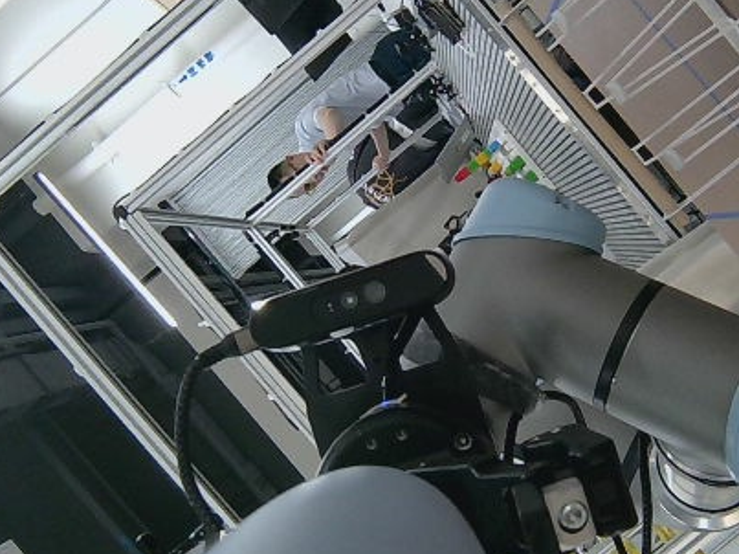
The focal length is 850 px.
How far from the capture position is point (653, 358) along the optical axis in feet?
1.335

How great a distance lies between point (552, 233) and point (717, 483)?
0.784ft

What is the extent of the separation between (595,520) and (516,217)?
0.760ft

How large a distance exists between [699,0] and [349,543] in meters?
0.770

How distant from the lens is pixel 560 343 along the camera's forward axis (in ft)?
1.400

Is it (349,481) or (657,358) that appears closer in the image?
(349,481)

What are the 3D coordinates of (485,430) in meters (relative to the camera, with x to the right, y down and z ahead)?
(0.050, 0.066, 0.361)

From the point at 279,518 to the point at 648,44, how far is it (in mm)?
956

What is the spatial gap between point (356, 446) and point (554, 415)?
0.215m

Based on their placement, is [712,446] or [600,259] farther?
[600,259]

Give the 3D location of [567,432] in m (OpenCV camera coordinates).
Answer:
(0.066, 0.052, 0.277)

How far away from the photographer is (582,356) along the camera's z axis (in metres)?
0.423

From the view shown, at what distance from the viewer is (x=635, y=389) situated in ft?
1.358

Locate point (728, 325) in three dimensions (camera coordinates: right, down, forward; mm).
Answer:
(179, 24, 407)

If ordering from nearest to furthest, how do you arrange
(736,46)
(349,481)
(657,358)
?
(349,481), (657,358), (736,46)

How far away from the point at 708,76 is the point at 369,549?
2.919 ft

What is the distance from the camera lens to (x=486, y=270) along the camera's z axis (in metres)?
0.444

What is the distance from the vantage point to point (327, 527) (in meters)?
0.153

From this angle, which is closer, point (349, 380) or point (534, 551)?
point (534, 551)

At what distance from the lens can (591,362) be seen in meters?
0.421

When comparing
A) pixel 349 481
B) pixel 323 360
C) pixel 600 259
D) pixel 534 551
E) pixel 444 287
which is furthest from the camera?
pixel 600 259

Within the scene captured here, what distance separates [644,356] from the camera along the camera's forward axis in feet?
1.341

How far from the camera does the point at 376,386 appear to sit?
0.368 meters
